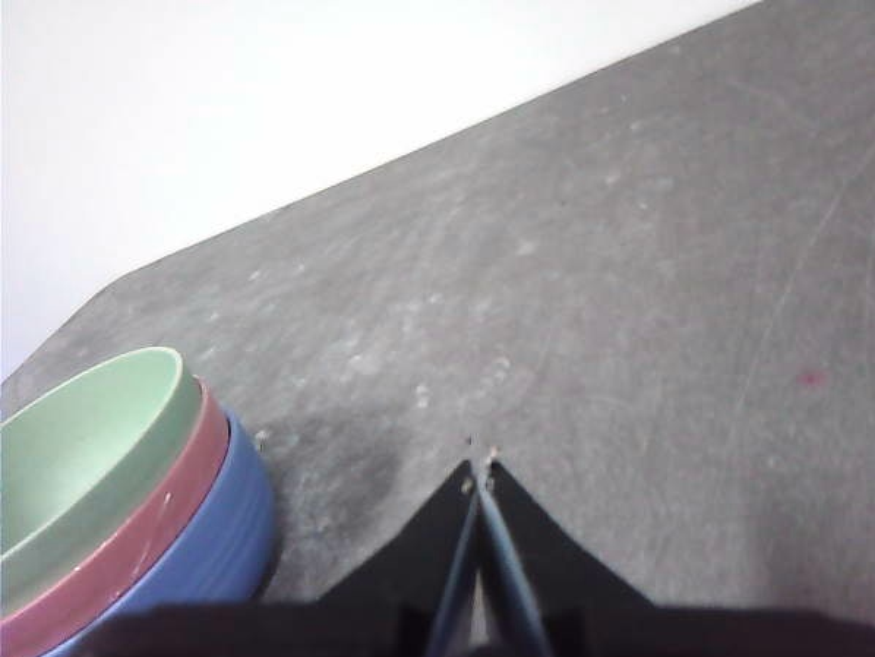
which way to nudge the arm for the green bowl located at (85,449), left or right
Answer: The green bowl located at (85,449)? left.
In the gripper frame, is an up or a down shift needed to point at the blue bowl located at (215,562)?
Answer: Shift down.
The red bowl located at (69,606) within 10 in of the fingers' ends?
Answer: yes
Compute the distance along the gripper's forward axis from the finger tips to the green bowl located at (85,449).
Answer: 19.3 cm or so.
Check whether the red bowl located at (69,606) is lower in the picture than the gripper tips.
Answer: Yes.
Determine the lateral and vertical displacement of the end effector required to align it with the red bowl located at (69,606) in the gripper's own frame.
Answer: It's 14.2 cm left and 9.4 cm down in the gripper's frame.
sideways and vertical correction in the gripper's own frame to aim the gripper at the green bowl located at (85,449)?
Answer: You'd move 20.8 cm left and 10.4 cm down.
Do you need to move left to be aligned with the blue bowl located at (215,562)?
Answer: yes
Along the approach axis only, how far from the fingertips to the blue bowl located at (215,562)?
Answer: 10.4 cm from the fingertips.
